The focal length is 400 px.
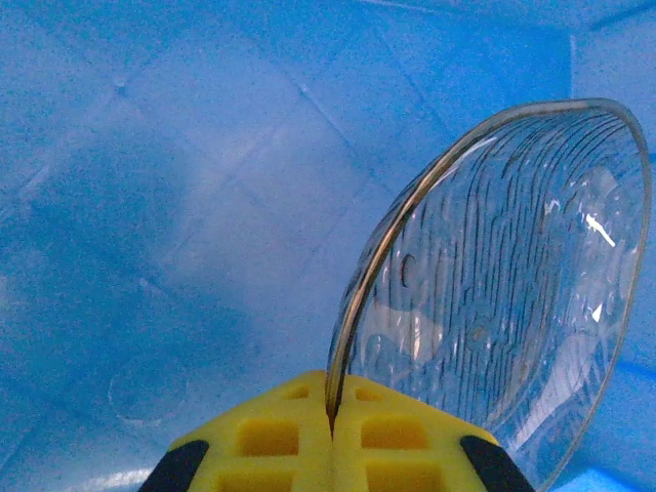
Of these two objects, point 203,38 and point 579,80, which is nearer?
point 203,38

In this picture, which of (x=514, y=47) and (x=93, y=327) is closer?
(x=93, y=327)

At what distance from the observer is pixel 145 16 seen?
10.1 cm

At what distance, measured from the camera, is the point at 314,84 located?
12.5 centimetres

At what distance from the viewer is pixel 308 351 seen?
0.133 metres

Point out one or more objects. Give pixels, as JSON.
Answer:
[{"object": "clear plate", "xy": [502, 309]}]

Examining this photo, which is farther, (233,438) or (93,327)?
(93,327)

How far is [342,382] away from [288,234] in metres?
0.056

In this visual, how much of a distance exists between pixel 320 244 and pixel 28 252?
0.255ft

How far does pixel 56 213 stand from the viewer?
96 millimetres

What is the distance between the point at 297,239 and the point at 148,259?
44mm

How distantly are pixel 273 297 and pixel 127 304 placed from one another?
41 millimetres

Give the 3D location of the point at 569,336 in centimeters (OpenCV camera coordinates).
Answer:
(10.2, 3.9, 17.0)

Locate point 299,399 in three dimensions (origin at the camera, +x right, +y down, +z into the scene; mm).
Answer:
(-6, 30, 78)

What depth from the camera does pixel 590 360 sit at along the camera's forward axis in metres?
0.177

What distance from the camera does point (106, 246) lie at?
102 millimetres

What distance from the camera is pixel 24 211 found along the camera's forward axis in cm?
9.3

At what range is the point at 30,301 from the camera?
0.311ft
